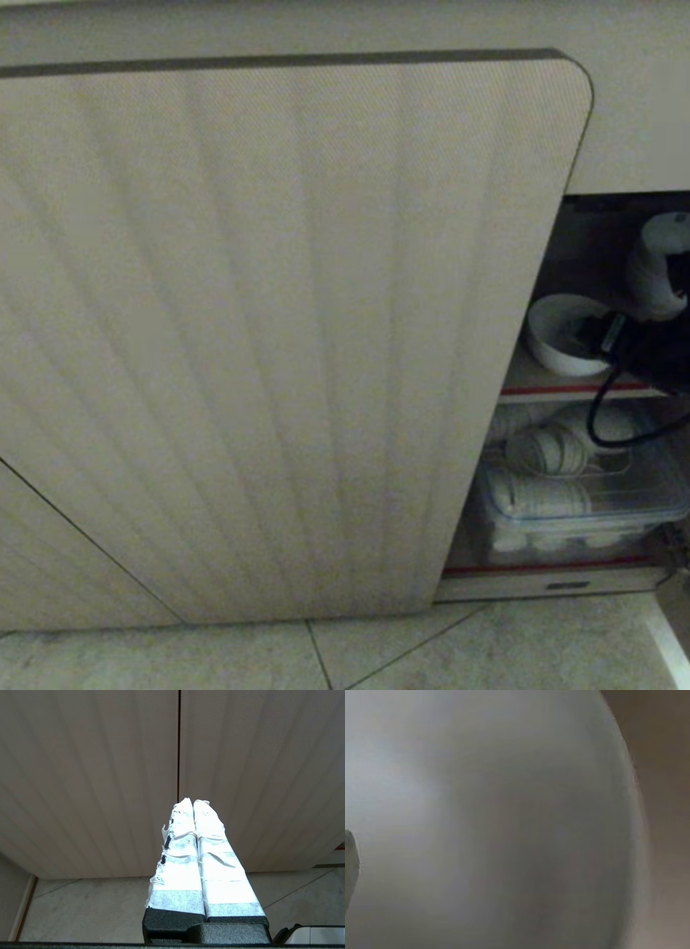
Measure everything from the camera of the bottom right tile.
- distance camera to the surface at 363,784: 15 centimetres
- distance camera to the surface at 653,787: 16 centimetres
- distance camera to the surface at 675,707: 16 centimetres
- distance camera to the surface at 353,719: 14 centimetres
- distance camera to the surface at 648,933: 15 centimetres
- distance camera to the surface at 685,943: 14 centimetres
